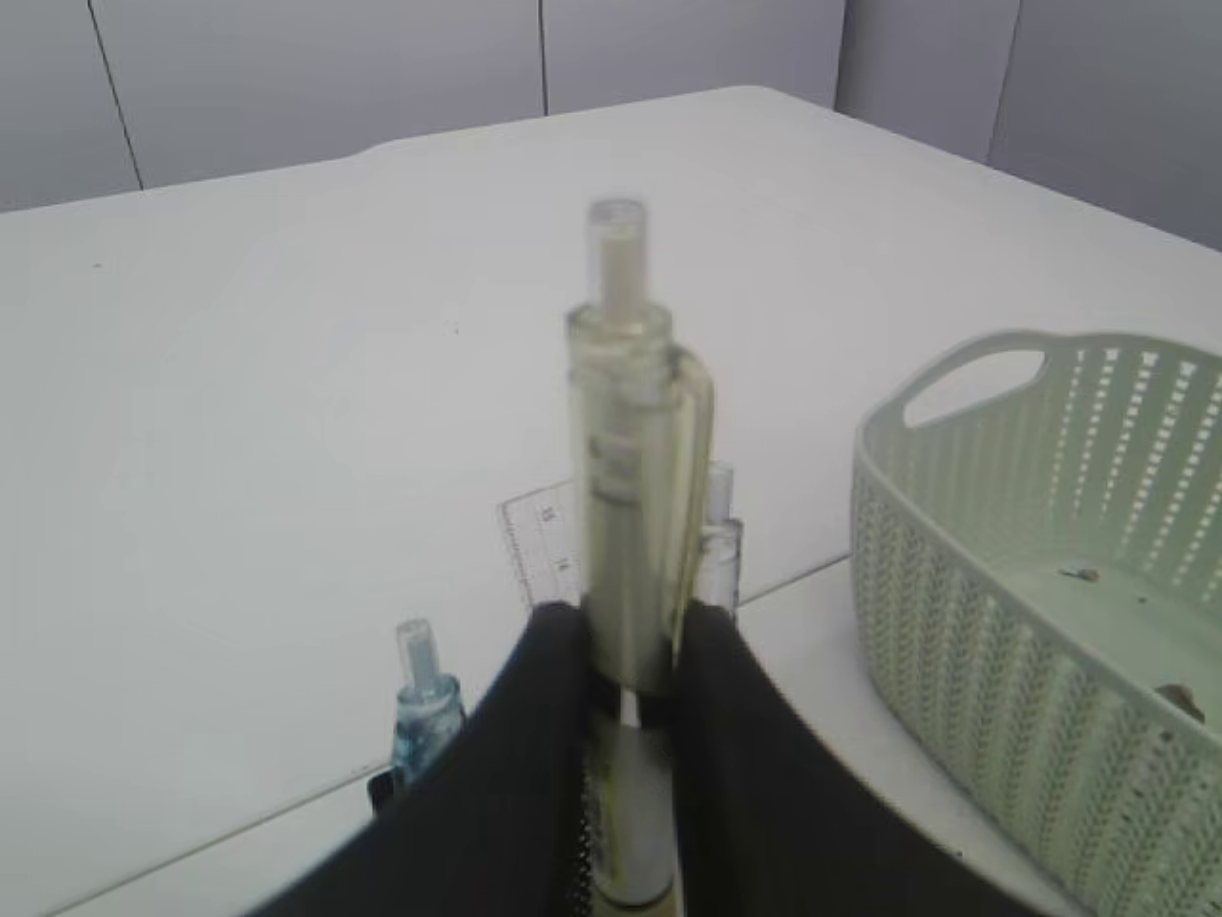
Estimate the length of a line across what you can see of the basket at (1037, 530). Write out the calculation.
Real span ≈ 16.7 cm
Edges: (1037, 333), (1037, 858)
Span in pixels = 858 - 333 = 525 px
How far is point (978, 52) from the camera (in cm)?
102.0
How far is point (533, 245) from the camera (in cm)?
63.4
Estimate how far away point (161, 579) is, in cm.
36.0
